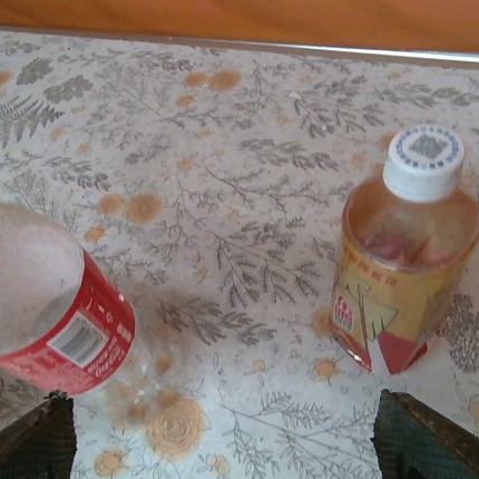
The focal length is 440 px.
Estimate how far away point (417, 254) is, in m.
0.197
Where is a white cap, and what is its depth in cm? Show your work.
Location: (424, 162)
Opposite edges: (413, 202), (433, 125)
Apparent span = √((433 - 413)² + (202 - 125)²) = 80 px
True span ≈ 3.3 cm
Depth = focal length · true span / apparent span = 440 · 3.3 / 80 = 18.1 cm
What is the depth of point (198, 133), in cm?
48.4
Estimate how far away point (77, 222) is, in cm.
45.3
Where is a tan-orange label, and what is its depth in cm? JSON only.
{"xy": [404, 277], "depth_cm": 20.3}
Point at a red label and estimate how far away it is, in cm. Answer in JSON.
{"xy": [113, 315], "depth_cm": 22.3}
